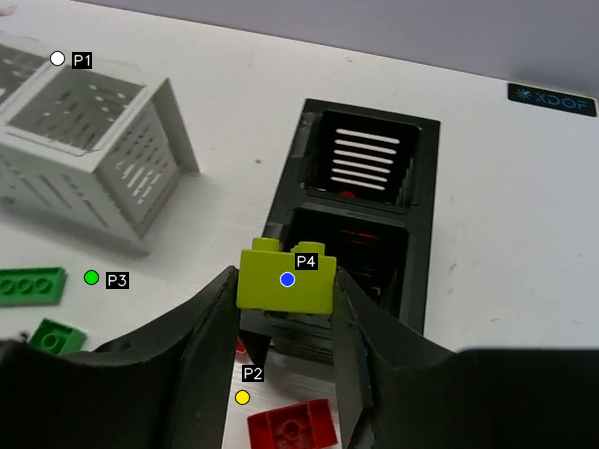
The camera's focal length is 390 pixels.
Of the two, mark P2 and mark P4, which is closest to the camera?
mark P4
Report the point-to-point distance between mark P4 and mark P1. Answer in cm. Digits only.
33
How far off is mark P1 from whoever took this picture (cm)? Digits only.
33
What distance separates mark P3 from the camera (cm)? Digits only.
37
